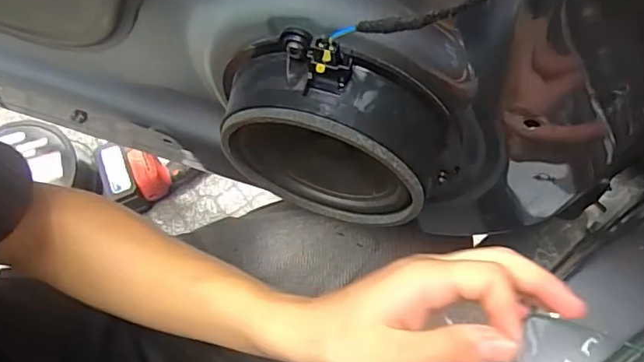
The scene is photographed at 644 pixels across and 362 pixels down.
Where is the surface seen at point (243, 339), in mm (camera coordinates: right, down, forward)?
(-48, 96, 316)

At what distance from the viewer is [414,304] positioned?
0.267 metres

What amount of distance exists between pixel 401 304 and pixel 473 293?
0.038 metres

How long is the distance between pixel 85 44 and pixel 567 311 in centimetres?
35.6

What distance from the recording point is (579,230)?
551mm

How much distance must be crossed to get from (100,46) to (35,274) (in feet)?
0.566

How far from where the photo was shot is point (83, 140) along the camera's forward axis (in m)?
0.971

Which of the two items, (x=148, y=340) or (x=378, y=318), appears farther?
(x=148, y=340)

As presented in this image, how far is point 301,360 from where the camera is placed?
0.950ft

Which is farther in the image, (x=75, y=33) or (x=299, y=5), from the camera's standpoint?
(x=75, y=33)

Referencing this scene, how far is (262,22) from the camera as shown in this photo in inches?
10.24

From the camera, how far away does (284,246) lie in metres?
0.513

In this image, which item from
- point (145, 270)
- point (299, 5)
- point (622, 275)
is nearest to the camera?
point (299, 5)

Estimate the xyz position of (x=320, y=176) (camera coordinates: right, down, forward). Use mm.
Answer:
(-1, -3, 335)

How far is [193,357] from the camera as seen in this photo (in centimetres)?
48.1

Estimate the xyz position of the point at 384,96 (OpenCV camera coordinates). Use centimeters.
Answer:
(3.4, -4.5, 27.8)

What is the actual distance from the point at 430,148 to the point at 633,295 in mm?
222

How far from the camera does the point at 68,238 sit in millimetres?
382

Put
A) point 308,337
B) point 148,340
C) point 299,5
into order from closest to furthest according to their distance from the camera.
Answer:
point 299,5 → point 308,337 → point 148,340

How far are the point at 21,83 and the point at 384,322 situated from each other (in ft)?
1.258

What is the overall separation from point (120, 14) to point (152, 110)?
9.6 cm

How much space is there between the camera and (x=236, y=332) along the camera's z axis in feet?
1.037
